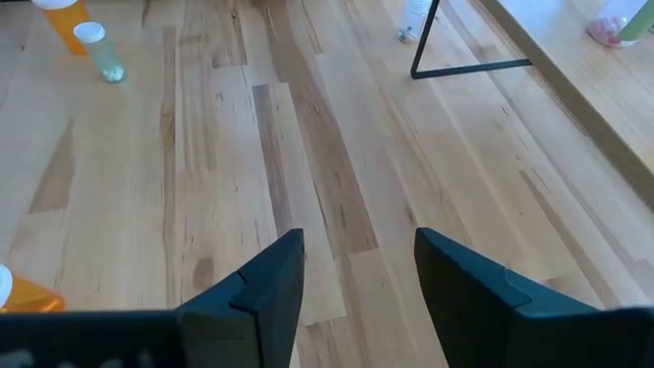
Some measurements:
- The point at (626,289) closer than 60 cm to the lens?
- yes
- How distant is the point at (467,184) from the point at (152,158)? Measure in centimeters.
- Around 32.7 cm, point to point.
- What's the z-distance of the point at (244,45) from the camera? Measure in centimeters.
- I'd say 44.4 cm.
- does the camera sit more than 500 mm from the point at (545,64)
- no
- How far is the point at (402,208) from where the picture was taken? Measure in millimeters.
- It's 328 mm away.
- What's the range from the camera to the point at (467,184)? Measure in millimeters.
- Close to 348 mm.
